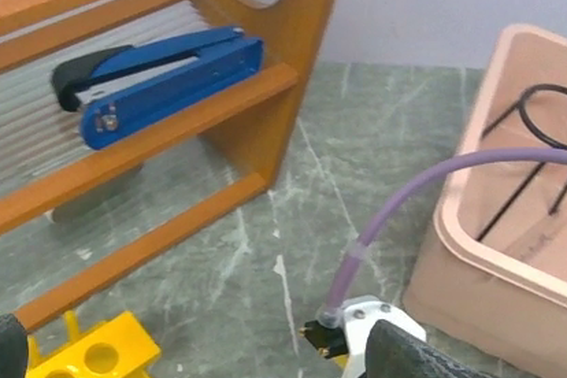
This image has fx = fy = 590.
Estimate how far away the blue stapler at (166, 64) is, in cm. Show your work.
Actual size ≈ 14.2 cm
Endpoints: (69, 111), (241, 30)
Apparent size = sqrt((241 - 69)^2 + (111 - 30)^2) = 190 px
Depth = focal length * actual size / apparent size = 590 * 14.2 / 190 = 44.1 cm
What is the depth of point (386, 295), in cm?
54.9
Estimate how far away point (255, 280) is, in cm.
54.2
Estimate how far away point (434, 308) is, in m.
0.503
